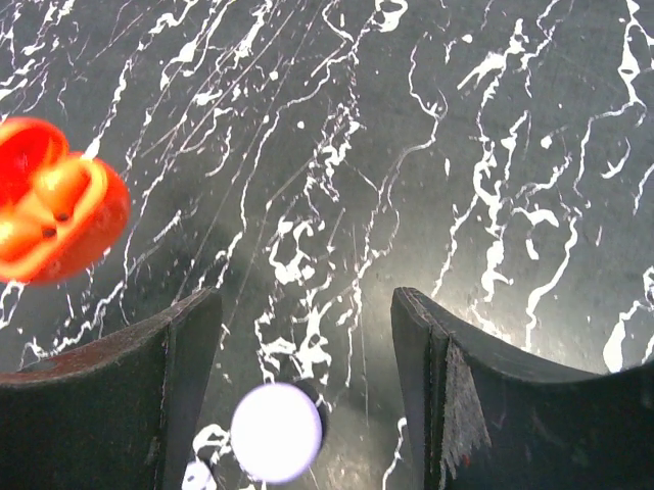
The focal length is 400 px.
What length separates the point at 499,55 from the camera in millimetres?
260

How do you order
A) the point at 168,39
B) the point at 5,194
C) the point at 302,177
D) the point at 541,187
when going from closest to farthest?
1. the point at 5,194
2. the point at 541,187
3. the point at 302,177
4. the point at 168,39

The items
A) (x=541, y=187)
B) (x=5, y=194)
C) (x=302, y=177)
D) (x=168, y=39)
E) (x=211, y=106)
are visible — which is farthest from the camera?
(x=168, y=39)

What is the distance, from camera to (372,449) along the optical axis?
0.215 meters

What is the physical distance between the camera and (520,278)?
22.2 cm

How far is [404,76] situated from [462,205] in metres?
0.100

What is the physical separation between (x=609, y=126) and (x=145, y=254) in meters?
0.303

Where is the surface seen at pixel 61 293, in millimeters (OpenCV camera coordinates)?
(-187, 31, 280)

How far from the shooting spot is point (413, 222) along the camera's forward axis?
0.797ft

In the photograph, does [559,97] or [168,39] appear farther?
[168,39]

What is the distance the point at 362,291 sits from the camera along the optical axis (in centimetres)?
23.8

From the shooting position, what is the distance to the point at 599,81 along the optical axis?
0.243m

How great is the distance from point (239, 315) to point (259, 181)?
91 millimetres

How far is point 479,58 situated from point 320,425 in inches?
9.75

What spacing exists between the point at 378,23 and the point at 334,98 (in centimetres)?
6.6

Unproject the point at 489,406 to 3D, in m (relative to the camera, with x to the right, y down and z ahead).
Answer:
(0.027, 0.027, 0.067)

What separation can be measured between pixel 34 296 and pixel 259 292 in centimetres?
17.0

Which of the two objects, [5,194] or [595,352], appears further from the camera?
[595,352]

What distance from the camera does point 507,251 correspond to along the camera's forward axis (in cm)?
22.7

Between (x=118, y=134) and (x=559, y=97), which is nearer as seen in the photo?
(x=559, y=97)

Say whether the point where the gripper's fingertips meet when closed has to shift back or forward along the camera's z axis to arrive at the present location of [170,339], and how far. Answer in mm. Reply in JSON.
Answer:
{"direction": "back", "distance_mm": 52}

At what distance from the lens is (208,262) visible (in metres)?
0.263

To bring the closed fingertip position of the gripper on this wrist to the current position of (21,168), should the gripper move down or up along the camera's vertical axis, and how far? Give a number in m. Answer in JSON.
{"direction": "up", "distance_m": 0.043}

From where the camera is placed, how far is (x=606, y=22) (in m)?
0.251

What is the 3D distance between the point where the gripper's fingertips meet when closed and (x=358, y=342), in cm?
9.3

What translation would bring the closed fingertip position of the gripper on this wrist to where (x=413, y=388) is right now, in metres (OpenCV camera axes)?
(0.033, 0.024, -0.031)

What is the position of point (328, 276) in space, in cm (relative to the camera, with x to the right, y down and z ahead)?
(0.0, 1.7, 24.5)
